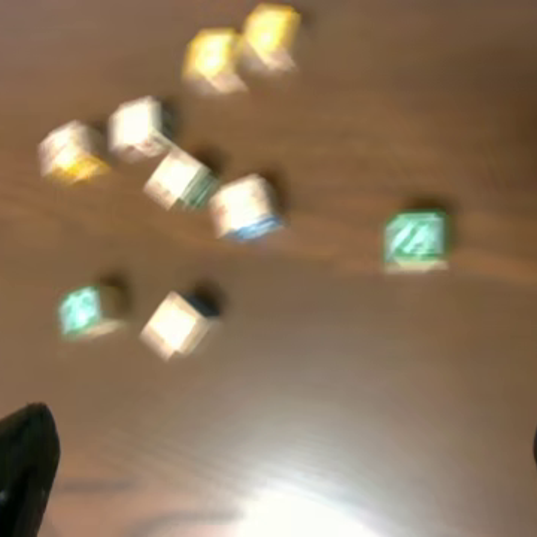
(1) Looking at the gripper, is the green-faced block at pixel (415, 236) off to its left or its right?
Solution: Right.
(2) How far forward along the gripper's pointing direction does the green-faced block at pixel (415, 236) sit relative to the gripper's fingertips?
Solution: 20.2 cm.
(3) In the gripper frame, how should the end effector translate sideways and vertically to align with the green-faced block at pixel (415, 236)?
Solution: 7.6 cm right, 3.3 cm down.
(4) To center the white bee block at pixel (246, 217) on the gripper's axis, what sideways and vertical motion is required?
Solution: 2.8 cm left, 3.5 cm down.
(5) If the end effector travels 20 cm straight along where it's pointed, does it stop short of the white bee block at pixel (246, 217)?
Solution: Yep.
